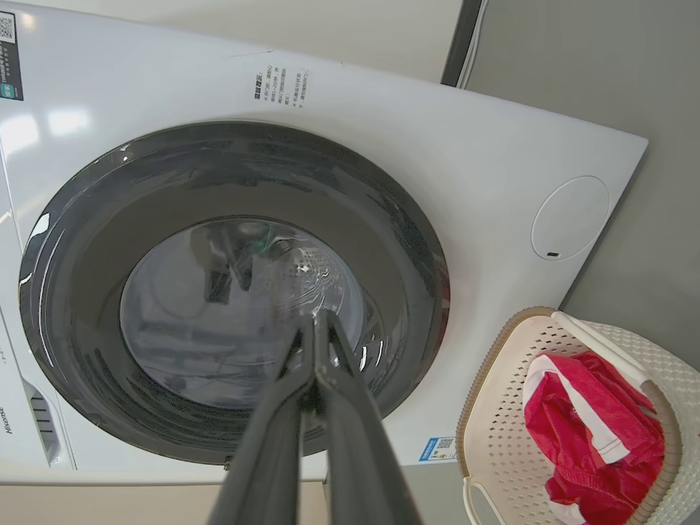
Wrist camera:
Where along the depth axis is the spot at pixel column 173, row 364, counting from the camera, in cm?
45.6 centimetres

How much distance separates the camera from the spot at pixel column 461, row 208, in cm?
40.0 centimetres

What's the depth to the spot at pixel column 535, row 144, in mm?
383 millimetres

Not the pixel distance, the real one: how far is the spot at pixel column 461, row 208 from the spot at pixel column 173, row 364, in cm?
40.7 centimetres

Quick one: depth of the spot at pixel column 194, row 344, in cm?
46.2 centimetres

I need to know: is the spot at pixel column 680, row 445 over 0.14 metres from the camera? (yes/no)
yes

